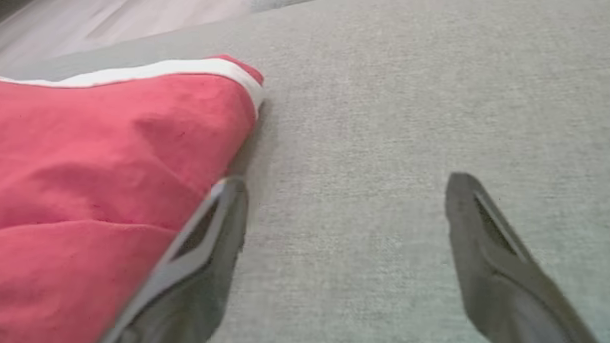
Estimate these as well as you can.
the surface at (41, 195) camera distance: 179 millimeters
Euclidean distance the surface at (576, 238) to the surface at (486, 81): 97 millimeters
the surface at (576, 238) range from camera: 157 millimeters
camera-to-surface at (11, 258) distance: 161 millimeters
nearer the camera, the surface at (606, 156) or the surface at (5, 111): the surface at (606, 156)
